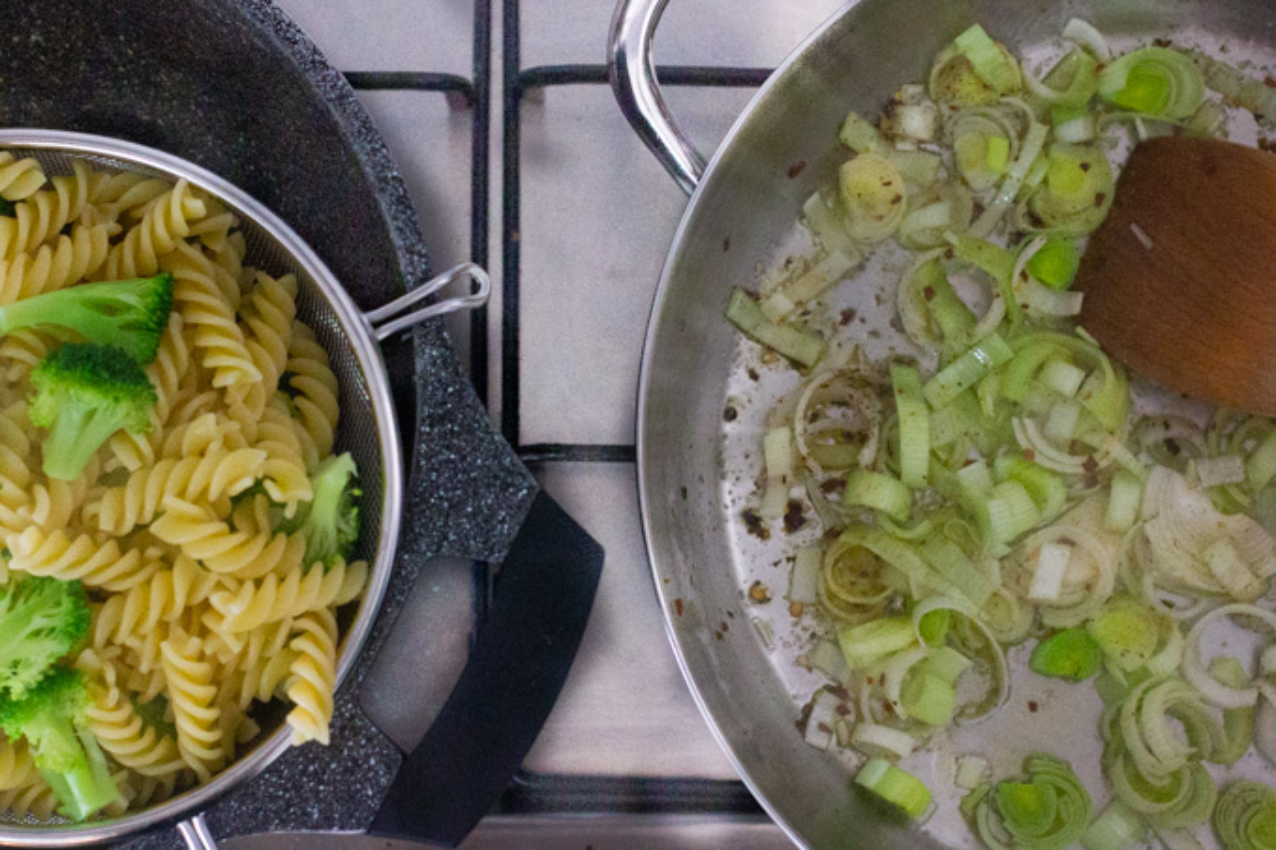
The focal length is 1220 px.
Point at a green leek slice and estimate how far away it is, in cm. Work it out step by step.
Position in the image: (1154, 83)
Edges: (1100, 77), (1203, 89)
Size in pixels = sqrt((1203 - 1100)^2 + (89 - 77)^2) = 104 px
Actual size ≈ 3.1 cm
Depth = focal length * actual size / size in pixels = 1220 * 3.1 / 104 = 36.4 cm
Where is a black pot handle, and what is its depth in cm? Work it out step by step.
Position in the image: (500, 682)
Edges: (421, 839), (578, 528)
Size in pixels = sqrt((578 - 421)^2 + (839 - 528)^2) = 348 px
Actual size ≈ 9.4 cm
Depth = focal length * actual size / size in pixels = 1220 * 9.4 / 348 = 33.0 cm
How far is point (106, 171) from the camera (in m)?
0.329
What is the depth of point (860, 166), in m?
0.361
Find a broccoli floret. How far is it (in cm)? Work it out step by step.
Position in the image: (87, 402)
Edges: (45, 473), (124, 353)
Size in pixels = sqrt((124 - 45)^2 + (473 - 353)^2) = 144 px
Actual size ≈ 3.4 cm
Depth = focal length * actual size / size in pixels = 1220 * 3.4 / 144 = 28.8 cm
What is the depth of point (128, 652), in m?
0.310
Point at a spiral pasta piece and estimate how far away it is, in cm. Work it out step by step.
Position in the image: (175, 483)
Edges: (85, 516), (265, 456)
Size in pixels = sqrt((265 - 85)^2 + (516 - 456)^2) = 190 px
Actual size ≈ 4.6 cm
Depth = focal length * actual size / size in pixels = 1220 * 4.6 / 190 = 29.5 cm
